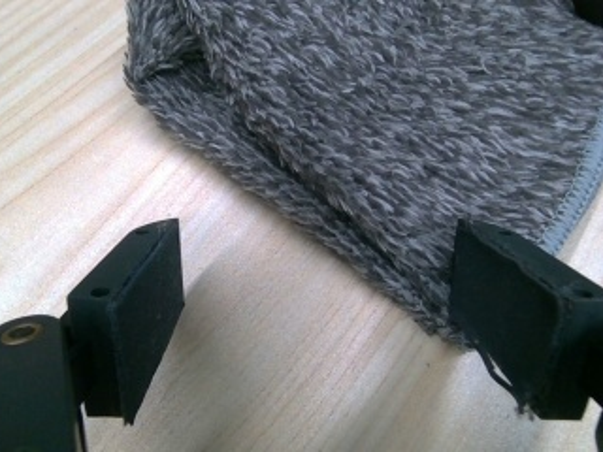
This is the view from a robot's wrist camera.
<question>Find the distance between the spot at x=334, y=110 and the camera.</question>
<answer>10.8 centimeters</answer>
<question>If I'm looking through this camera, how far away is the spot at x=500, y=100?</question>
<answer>11.7 centimeters</answer>
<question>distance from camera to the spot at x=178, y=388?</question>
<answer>9.9 centimeters</answer>
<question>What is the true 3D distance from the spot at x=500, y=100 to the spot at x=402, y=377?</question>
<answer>8.0 centimeters</answer>
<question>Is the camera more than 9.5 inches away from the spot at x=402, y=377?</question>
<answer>no</answer>
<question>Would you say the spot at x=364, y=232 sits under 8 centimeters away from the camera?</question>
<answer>no</answer>
